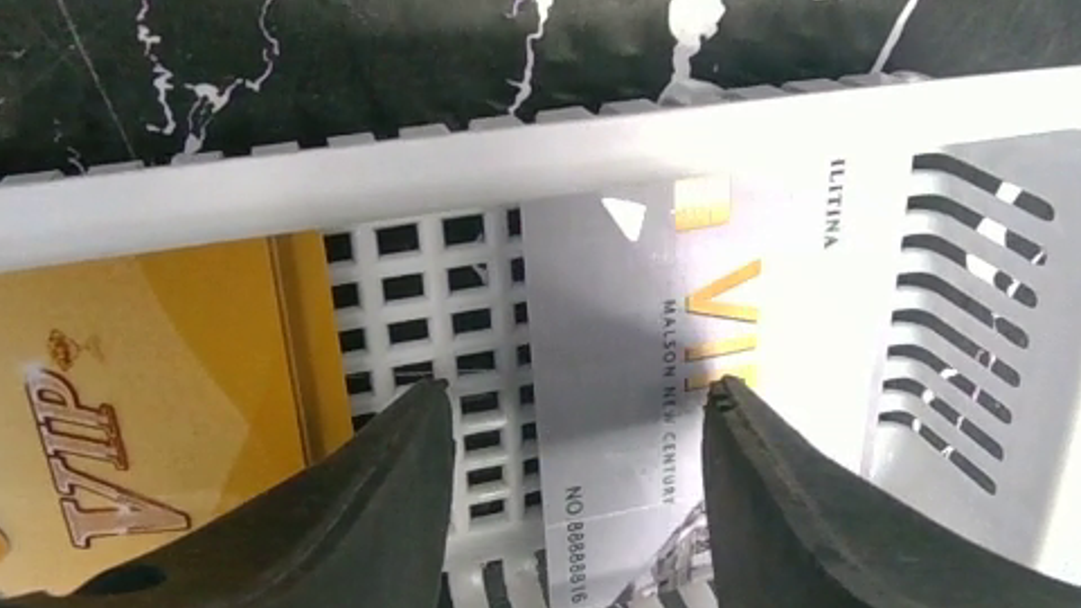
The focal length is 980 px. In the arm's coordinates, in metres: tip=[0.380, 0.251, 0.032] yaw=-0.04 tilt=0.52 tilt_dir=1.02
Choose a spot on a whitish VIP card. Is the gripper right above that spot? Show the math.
Whitish VIP card: pixel (701, 278)
Spot straight below the gripper: (574, 396)
Gap right in the picture ≈ 0.018 m
Gap up in the picture ≈ 0.019 m
Picture right, in the arm's axes = (cos(yaw), sin(yaw)) = (cos(-0.04), sin(-0.04)) = (0.999, -0.040)
Picture up, in the arm's axes = (-sin(yaw), cos(yaw)) = (0.040, 0.999)
Move = gap right · picture right + gap up · picture up = 0.018 · (0.999, -0.040) + 0.019 · (0.040, 0.999) = (0.019, 0.018) m
Goal = tip + move = (0.380, 0.251) + (0.019, 0.018) = (0.399, 0.269) m
Length of the move = √(0.019² + 0.018²) = 0.026 m
Lined up (within 0.02 m)? 0.026 ≥ 0.02, so no
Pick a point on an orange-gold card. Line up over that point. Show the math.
Orange-gold card: pixel (84, 383)
Spot straight below the gripper: (574, 396)
Gap right in the picture ≈ -0.067 m
Gap up in the picture ≈ 0.014 m
Picture right, in the arm's axes = (cos(yaw), sin(yaw)) = (cos(-0.04), sin(-0.04)) = (0.999, -0.040)
Picture up, in the arm's axes = (-sin(yaw), cos(yaw)) = (0.040, 0.999)
Move = gap right · picture right + gap up · picture up = -0.067 · (0.999, -0.040) + 0.014 · (0.040, 0.999) = (-0.066, 0.017) m
Goal = tip + move = (0.380, 0.251) + (-0.066, 0.017) = (0.314, 0.268) m
Length of the move = √((-0.066)² + 0.017²) = 0.068 m
Lined up before the move (within 0.02 m)? 0.068 ≥ 0.02, so no
